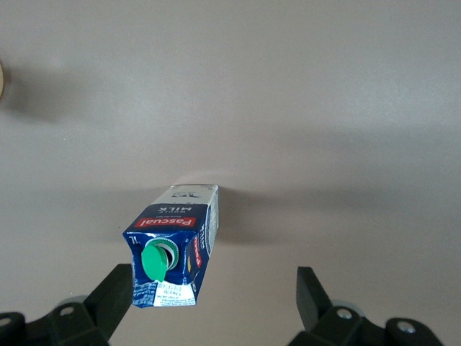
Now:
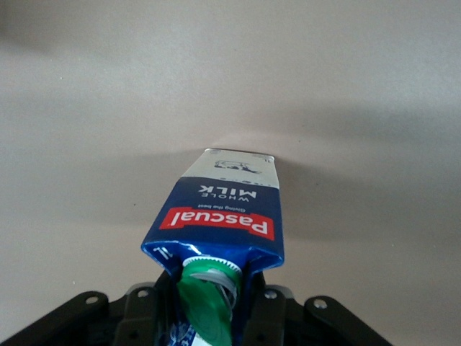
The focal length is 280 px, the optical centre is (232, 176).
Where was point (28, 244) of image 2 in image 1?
[34, 264]
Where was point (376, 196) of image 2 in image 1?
[291, 211]
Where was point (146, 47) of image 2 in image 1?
[125, 117]
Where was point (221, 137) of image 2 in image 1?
[180, 175]
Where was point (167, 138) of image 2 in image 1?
[142, 178]
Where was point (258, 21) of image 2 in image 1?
[199, 99]
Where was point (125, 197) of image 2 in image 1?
[112, 222]
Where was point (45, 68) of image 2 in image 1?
[53, 132]
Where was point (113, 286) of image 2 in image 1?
hidden
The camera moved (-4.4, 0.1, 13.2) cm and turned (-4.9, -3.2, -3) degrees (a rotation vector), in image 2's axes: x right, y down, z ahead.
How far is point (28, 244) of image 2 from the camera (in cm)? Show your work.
Match in image 1: (34, 264)
Lens distortion: small
Corrected for the turn = (34, 264) rotated by (4.9, 3.2, 3) degrees = (57, 226)
Shift in x = 57 - 28 = 29 px
Pixels from centre = 57 - 232 = -175 px
Depth = (focal length * move right - pixels from centre * move ahead) / shift = (280 * (-4.4) - (-175) * 13.2) / 29 = (-1232 - (-2310)) / 29 = 1078 / 29 = 37.2 cm
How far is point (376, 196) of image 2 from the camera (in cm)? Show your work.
Match in image 1: (291, 211)
Lens distortion: small
Corrected for the turn = (291, 211) rotated by (4.9, 3.2, 3) degrees = (306, 191)
Shift in x = 306 - 376 = -70 px
Pixels from centre = 306 - 232 = 74 px
Depth = (focal length * move right - pixels from centre * move ahead) / shift = (280 * (-4.4) - 74 * 13.2) / (-70) = (-1232 - 976.8) / (-70) = -2208.8 / (-70) = 31.6 cm
